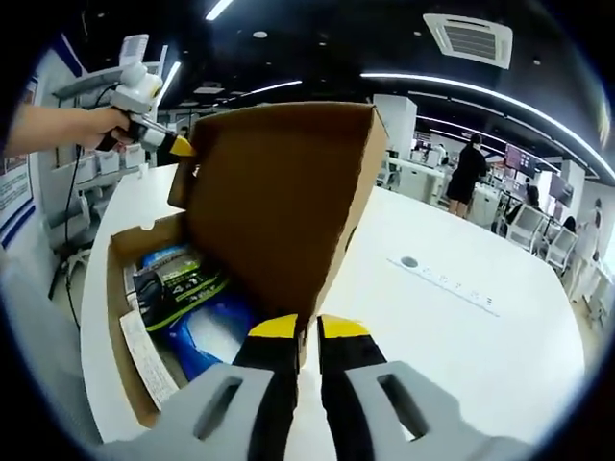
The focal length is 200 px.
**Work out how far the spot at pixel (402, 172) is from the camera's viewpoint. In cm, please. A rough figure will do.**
276 centimeters

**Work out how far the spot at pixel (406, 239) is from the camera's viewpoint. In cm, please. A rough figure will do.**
49 centimeters

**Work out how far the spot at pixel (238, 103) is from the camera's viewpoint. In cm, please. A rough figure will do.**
554 centimeters

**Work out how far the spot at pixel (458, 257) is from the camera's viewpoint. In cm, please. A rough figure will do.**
42 centimeters

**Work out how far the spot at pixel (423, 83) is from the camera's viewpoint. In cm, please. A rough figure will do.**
308 centimeters

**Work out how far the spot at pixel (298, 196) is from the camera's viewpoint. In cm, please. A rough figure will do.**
16 centimeters

